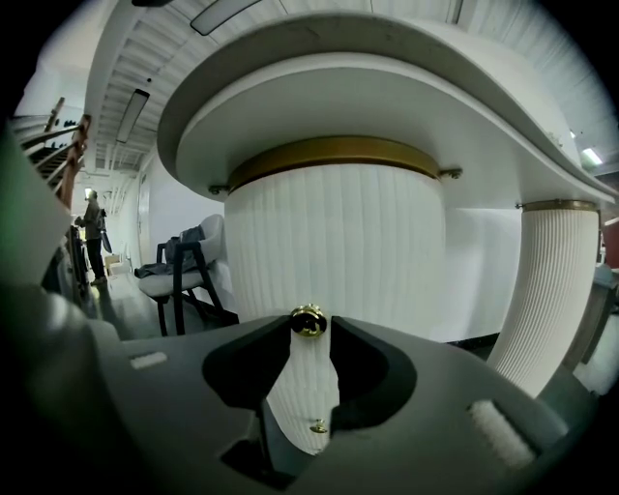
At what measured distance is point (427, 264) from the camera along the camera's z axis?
0.332 ft

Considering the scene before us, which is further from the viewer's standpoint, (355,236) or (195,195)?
(195,195)

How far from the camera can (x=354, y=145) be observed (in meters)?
0.094

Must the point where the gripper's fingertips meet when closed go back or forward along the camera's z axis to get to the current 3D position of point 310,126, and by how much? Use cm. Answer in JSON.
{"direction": "back", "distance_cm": 1.8}

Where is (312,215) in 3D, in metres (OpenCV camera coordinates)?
(0.002, -0.022, 0.102)

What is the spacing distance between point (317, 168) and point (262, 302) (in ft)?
0.381

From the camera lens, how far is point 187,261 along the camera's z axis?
79.6 cm

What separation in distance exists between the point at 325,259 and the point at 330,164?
0.068 meters

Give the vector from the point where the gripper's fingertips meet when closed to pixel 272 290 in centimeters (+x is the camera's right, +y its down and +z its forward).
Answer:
(-2.4, -1.7, 0.8)

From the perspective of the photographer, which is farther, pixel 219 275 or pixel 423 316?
pixel 219 275

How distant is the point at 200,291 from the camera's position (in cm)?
100.1

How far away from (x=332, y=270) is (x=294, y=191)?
0.208 ft

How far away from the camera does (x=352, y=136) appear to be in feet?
0.307

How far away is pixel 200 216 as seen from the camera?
0.945 m

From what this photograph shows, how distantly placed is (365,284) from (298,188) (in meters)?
0.086

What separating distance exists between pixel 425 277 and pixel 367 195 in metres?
0.084

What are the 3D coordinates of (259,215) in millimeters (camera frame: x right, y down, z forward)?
(-40, -25, 110)

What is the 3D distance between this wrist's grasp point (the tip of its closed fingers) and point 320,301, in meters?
0.018

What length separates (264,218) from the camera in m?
0.109

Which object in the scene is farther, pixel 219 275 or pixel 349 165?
pixel 219 275

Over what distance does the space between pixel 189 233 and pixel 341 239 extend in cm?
112.0

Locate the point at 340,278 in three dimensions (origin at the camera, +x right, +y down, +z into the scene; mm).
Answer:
(22, 24, 103)

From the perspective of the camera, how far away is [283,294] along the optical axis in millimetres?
112

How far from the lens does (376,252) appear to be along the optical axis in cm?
9.9

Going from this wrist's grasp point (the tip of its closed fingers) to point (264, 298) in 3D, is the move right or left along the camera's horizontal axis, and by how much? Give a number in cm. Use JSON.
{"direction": "left", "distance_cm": 3.2}
